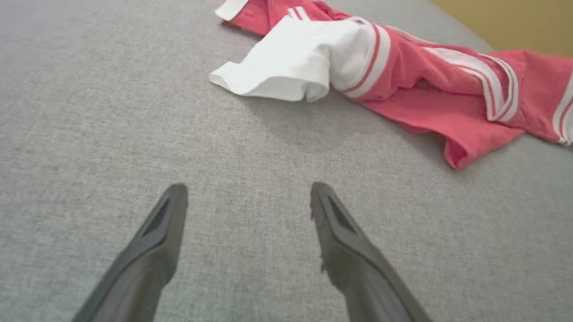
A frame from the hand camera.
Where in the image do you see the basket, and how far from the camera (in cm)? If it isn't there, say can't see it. can't see it
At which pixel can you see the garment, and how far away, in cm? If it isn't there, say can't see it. (411,78), 24.2 cm
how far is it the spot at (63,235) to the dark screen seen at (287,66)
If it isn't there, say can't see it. can't see it
